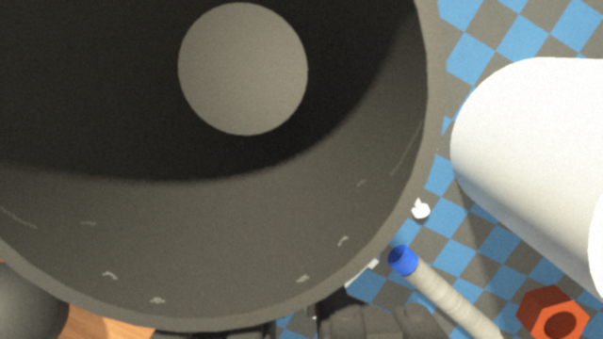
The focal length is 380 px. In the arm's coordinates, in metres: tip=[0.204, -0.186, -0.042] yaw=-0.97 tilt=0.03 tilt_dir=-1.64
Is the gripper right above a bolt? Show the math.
Bolt: pixel (420, 209)
Spot straight below the gripper: (290, 197)
Gap right in the picture ≈ 0.059 m
Gap up in the picture ≈ -0.006 m
Picture right, in the arm's axes = (cos(yaw), sin(yaw)) = (cos(-0.97), sin(-0.97)) = (0.565, -0.825)
Picture up, in the arm's axes = (-sin(yaw), cos(yaw)) = (0.825, 0.565)
Move = gap right × picture right + gap up × picture up = 0.059 × (0.565, -0.825) + (-0.006) × (0.825, 0.565) = (0.028, -0.052) m
Goal = tip + move = (0.204, -0.186) + (0.028, -0.052) = (0.232, -0.238) m
Distance to move = √(0.028² + (-0.052)²) = 0.059 m
Lined up (within 0.02 m)? 0.059 ≥ 0.02, so no
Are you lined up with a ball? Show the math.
Ball: pixel (28, 309)
Spot straight below the gripper: (290, 197)
Gap right in the picture ≈ -0.100 m
Gap up in the picture ≈ -0.028 m
Picture right, in the arm's axes = (cos(yaw), sin(yaw)) = (cos(-0.97), sin(-0.97)) = (0.565, -0.825)
Picture up, in the arm's axes = (-sin(yaw), cos(yaw)) = (0.825, 0.565)
Move = gap right × picture right + gap up × picture up = -0.100 × (0.565, -0.825) + (-0.028) × (0.825, 0.565) = (-0.080, 0.067) m
Goal = tip + move = (0.204, -0.186) + (-0.080, 0.067) = (0.124, -0.119) m
Distance to move = √((-0.080)² + 0.067²) = 0.104 m
Lined up (within 0.02 m)? 0.104 ≥ 0.02, so no
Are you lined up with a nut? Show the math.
Nut: pixel (547, 305)
Spot straight below the gripper: (290, 197)
Gap right in the picture ≈ 0.123 m
Gap up in the picture ≈ -0.055 m
Picture right, in the arm's axes = (cos(yaw), sin(yaw)) = (cos(-0.97), sin(-0.97)) = (0.565, -0.825)
Picture up, in the arm's axes = (-sin(yaw), cos(yaw)) = (0.825, 0.565)
Move = gap right × picture right + gap up × picture up = 0.123 × (0.565, -0.825) + (-0.055) × (0.825, 0.565) = (0.024, -0.133) m
Goal = tip + move = (0.204, -0.186) + (0.024, -0.133) = (0.228, -0.319) m
Distance to move = √(0.024² + (-0.133)²) = 0.135 m
Lined up (within 0.02 m)? 0.135 ≥ 0.02, so no
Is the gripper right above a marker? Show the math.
Marker: pixel (442, 293)
Spot straight below the gripper: (290, 197)
Gap right in the picture ≈ 0.070 m
Gap up in the picture ≈ -0.046 m
Picture right, in the arm's axes = (cos(yaw), sin(yaw)) = (cos(-0.97), sin(-0.97)) = (0.565, -0.825)
Picture up, in the arm's axes = (-sin(yaw), cos(yaw)) = (0.825, 0.565)
Move = gap right × picture right + gap up × picture up = 0.070 × (0.565, -0.825) + (-0.046) × (0.825, 0.565) = (0.002, -0.084) m
Goal = tip + move = (0.204, -0.186) + (0.002, -0.084) = (0.206, -0.270) m
Distance to move = √(0.002² + (-0.084)²) = 0.084 m
Lined up (within 0.02 m)? 0.084 ≥ 0.02, so no
